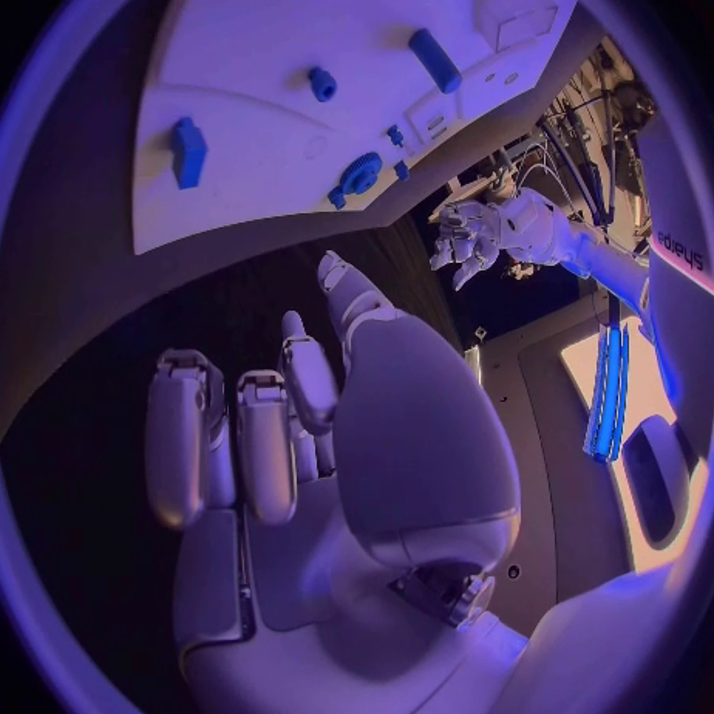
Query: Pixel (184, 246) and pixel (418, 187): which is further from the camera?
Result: pixel (418, 187)
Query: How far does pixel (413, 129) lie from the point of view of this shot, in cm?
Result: 19.7
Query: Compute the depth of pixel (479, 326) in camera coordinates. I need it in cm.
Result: 294.9
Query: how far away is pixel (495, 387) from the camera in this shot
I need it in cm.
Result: 217.0
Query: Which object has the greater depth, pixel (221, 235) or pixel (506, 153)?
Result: pixel (506, 153)
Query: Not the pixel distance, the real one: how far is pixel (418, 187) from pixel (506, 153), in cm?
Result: 104.4
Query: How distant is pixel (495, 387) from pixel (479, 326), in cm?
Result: 106.2
